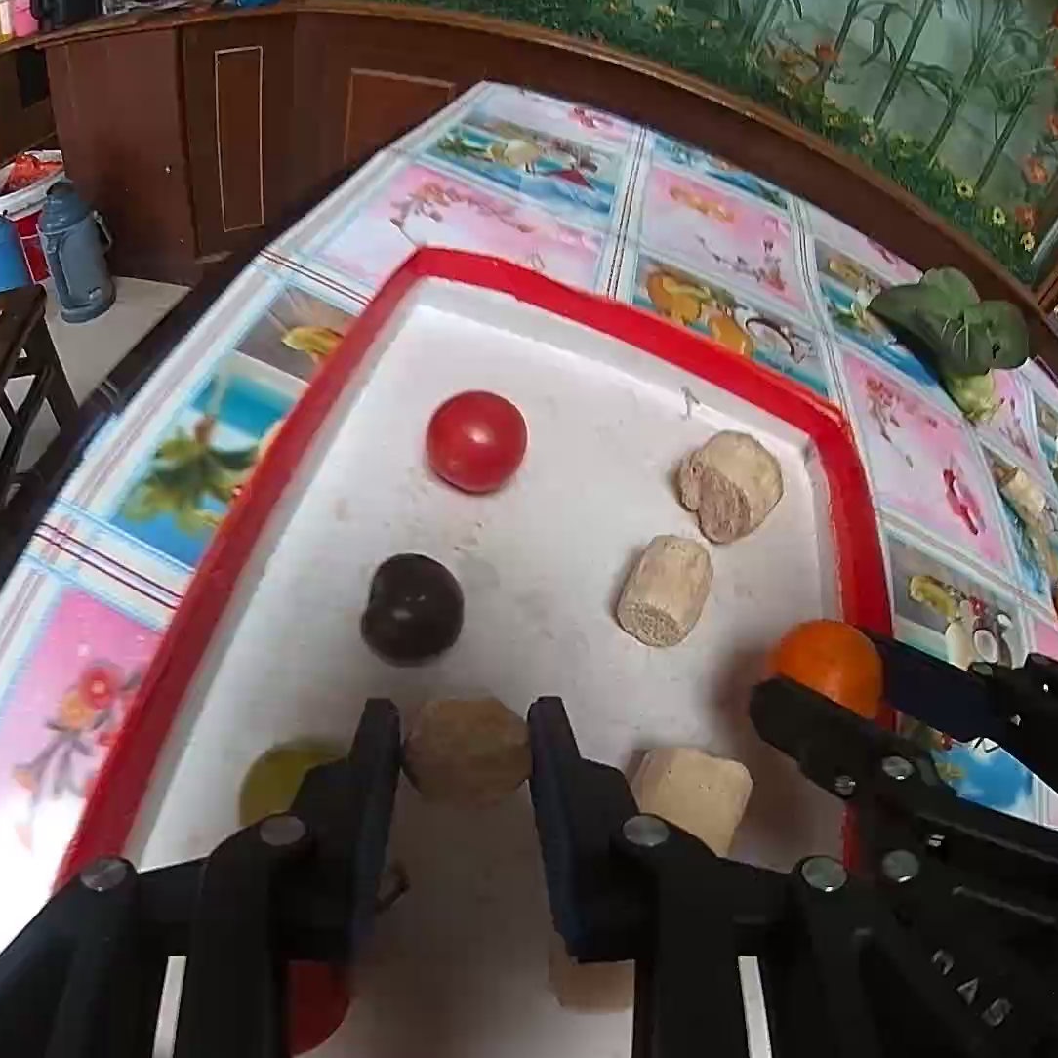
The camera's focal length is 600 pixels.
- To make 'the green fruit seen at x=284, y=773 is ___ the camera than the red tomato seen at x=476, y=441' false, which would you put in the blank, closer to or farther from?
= farther from
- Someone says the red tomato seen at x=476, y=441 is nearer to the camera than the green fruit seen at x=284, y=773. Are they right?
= no
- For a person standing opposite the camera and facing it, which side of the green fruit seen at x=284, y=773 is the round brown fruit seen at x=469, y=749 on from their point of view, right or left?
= left
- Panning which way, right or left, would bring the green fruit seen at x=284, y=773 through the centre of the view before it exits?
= left
